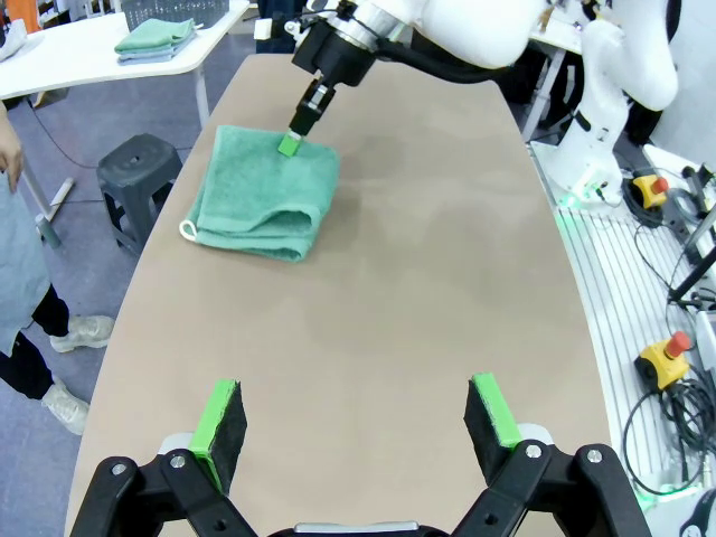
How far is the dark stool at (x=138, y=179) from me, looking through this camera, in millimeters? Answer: Depth: 1223 millimeters.
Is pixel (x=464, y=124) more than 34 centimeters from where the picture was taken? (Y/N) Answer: Y
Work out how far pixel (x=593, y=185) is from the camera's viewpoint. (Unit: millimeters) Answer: Depth: 802 millimeters.
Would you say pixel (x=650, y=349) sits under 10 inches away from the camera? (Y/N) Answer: N
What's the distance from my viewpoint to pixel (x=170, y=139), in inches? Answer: Roughly 77.6 inches from the viewpoint.
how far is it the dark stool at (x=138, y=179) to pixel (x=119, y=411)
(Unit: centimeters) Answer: 110.2 centimeters
